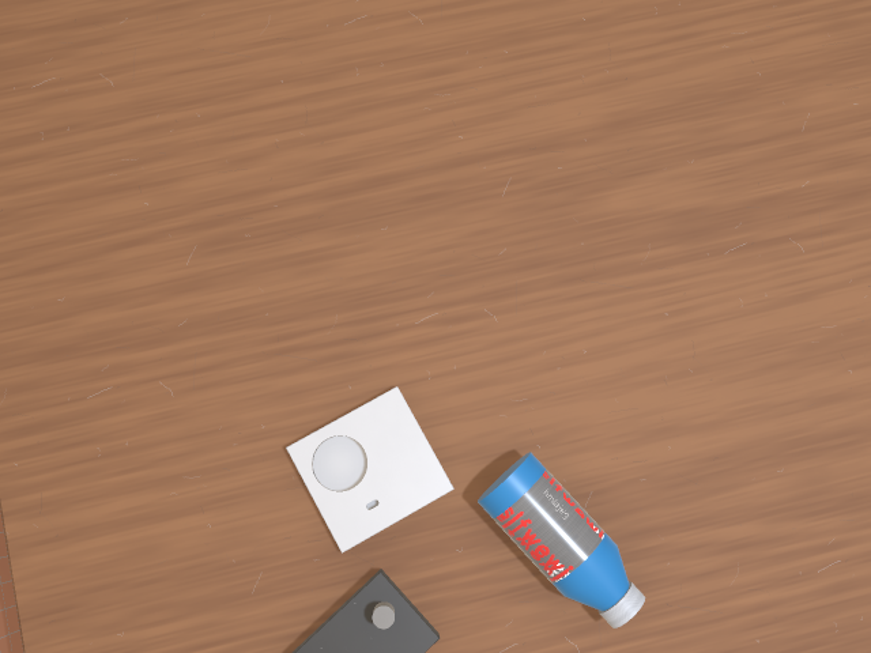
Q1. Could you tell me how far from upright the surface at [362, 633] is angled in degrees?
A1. 90°

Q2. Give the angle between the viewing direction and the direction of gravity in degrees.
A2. 9°

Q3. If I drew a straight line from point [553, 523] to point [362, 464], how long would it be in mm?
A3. 139 mm

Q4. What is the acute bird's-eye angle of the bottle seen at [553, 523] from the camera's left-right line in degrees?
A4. 47°

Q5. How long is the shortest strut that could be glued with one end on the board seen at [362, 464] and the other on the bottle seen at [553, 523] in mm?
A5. 18 mm

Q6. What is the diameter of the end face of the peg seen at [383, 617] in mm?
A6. 15 mm

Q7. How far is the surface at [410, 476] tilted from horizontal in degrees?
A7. 0°

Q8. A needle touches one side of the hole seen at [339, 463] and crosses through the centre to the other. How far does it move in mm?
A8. 38 mm

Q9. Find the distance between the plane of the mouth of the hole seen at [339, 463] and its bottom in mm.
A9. 8 mm

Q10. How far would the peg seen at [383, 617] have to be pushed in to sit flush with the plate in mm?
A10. 18 mm

